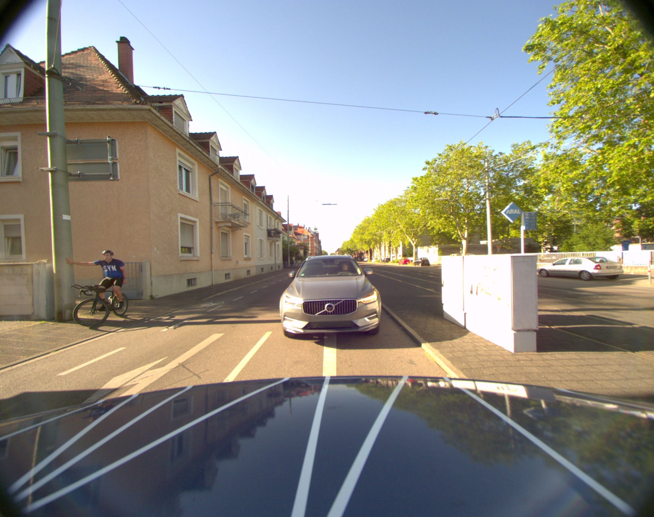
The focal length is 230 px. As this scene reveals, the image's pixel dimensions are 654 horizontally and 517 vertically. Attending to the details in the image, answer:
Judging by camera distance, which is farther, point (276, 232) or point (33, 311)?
point (276, 232)

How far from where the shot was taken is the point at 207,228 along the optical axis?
1367 cm

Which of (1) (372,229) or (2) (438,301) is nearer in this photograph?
(2) (438,301)

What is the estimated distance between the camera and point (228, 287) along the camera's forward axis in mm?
13638

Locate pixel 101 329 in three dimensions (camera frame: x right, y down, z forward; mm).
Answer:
(-5890, 1763, 5974)

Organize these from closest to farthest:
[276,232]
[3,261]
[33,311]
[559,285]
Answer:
[33,311]
[3,261]
[559,285]
[276,232]

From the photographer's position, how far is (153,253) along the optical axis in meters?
9.45

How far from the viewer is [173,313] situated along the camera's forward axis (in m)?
7.86

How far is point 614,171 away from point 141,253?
22.6 meters

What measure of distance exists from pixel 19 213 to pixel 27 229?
27.8 inches

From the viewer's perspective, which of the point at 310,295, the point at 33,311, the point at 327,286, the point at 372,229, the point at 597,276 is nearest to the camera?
the point at 310,295

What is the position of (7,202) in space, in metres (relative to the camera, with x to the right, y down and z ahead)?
(-12.88, -2.36, 9.22)

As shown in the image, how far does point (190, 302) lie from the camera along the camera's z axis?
951 centimetres

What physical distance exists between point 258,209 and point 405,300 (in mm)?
19275

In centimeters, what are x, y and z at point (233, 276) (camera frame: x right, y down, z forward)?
(-705, 116, 1706)

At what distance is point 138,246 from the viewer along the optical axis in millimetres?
9237

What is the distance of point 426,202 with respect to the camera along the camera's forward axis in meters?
29.8

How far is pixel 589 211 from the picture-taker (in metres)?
38.8

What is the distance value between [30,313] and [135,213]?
470 centimetres

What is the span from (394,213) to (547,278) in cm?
2772

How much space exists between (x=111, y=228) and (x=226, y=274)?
7.30 meters

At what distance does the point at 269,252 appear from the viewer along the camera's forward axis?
1068 inches
